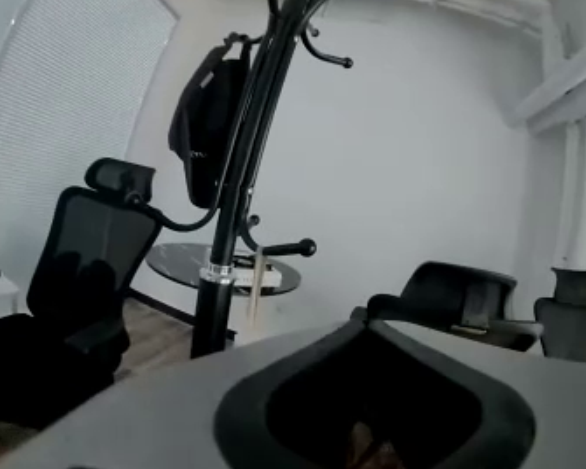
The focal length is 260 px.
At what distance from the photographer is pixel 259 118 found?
35.4 centimetres

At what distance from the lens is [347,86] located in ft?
5.523

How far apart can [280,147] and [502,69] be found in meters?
1.791

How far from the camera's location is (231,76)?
435mm

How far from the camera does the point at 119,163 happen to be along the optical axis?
1.171m

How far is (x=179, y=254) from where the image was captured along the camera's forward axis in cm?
137.4

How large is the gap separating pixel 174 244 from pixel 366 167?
4.176 feet

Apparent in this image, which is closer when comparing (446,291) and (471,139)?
(446,291)

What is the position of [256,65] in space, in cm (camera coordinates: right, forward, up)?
(-6.4, 34.5, 24.2)

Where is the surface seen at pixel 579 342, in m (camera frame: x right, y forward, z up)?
(1.059, 0.632, -0.490)

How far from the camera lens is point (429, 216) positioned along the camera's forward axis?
153.3cm

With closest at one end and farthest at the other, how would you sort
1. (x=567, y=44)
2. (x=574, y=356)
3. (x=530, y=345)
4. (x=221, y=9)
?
(x=530, y=345), (x=574, y=356), (x=567, y=44), (x=221, y=9)

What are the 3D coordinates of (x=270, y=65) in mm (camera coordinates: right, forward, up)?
(-43, 342, 241)

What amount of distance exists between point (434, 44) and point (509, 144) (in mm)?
954

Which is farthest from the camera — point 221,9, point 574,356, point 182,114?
point 221,9

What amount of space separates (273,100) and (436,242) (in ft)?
5.018

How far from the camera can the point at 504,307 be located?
0.598 meters

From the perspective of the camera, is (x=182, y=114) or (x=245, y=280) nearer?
(x=182, y=114)

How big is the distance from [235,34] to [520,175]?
188.1 centimetres

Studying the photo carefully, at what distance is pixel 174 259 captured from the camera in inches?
50.21

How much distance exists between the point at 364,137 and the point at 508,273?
1.371m

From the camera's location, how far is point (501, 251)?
1401 millimetres

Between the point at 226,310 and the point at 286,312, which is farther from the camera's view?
the point at 286,312
